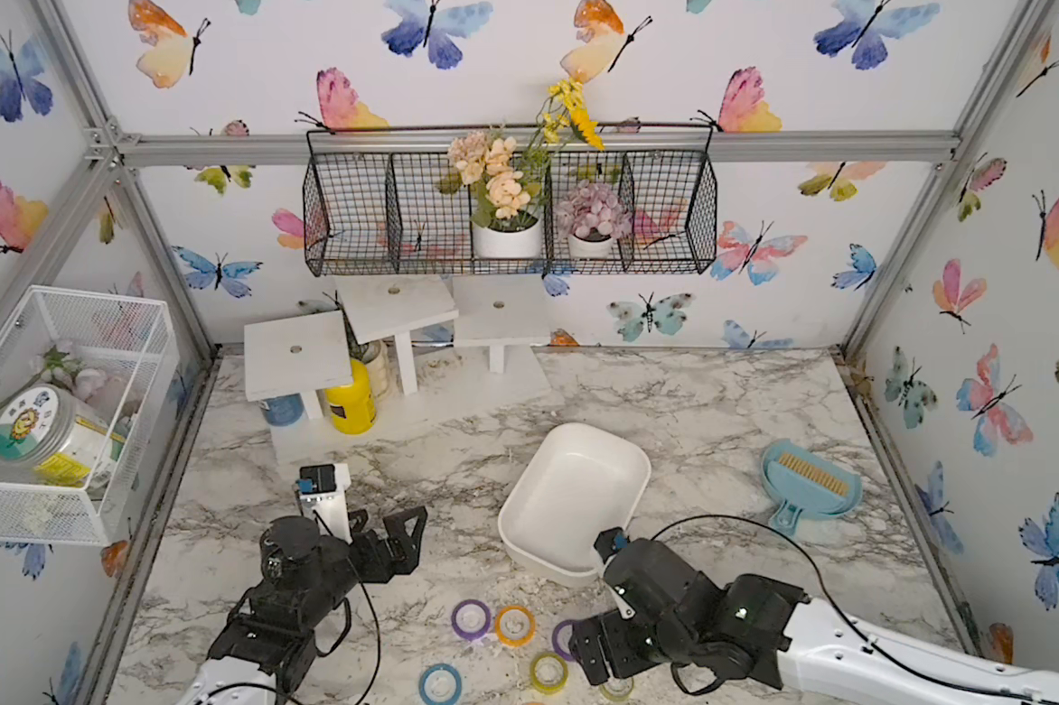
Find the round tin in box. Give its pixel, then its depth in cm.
(40, 422), 64.3 cm
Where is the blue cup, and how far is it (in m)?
(286, 410), 1.077 m
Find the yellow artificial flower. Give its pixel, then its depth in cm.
(573, 110), 82.9 cm
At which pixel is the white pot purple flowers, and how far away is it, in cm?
(594, 215), 88.9 cm
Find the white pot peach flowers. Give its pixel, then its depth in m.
(502, 178), 0.820 m
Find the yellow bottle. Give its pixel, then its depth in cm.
(351, 409), 104.0 cm
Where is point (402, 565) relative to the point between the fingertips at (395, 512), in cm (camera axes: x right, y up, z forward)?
2.1, -4.7, -8.7
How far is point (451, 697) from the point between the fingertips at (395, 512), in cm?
24.2
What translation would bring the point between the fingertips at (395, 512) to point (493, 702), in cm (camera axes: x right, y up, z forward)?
12.2, -23.9, 0.5
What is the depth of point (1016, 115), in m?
0.902
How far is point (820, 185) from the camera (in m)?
1.032
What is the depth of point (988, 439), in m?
0.933
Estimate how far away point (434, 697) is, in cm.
85.3
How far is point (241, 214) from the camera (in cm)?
105.6
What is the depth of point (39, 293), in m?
0.757
